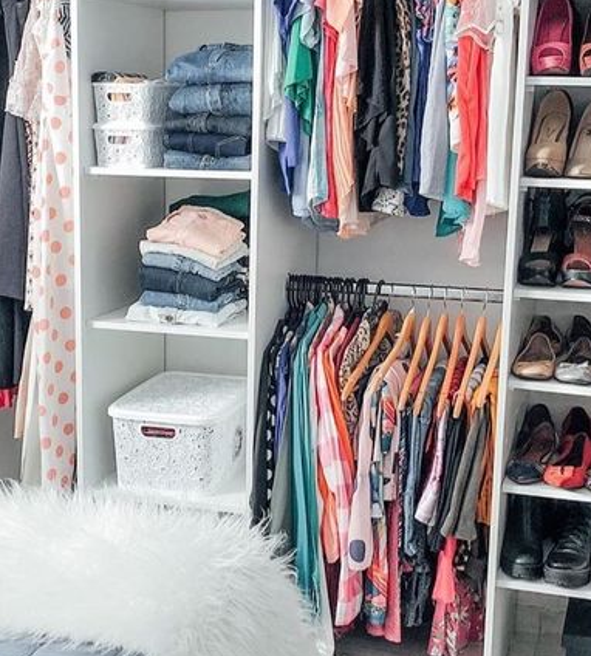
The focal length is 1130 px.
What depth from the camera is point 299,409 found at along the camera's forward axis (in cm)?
272

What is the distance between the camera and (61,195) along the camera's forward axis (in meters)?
2.71

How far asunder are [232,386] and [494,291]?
72 cm

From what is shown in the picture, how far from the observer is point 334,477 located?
107 inches

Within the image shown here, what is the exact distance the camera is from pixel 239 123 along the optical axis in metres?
2.62

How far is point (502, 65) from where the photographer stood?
93.7 inches

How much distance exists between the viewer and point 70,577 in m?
1.54

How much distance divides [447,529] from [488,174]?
82 centimetres

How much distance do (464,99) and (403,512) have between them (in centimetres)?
98

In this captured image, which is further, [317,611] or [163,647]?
[317,611]

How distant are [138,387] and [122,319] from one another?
30 centimetres

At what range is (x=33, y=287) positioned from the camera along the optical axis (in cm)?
275

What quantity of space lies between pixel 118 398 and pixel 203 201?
551 mm

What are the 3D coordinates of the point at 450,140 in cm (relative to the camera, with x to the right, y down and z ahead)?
(34, -41, 245)

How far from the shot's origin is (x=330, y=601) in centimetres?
287

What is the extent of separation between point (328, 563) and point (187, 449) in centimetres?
45

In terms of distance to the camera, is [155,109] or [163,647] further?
[155,109]

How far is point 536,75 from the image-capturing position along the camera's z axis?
95.6 inches

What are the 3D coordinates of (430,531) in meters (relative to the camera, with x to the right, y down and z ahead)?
(0.31, 0.47, 2.70)

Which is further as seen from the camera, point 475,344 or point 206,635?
point 475,344

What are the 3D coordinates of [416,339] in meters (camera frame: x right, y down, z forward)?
(0.30, 0.03, 2.88)
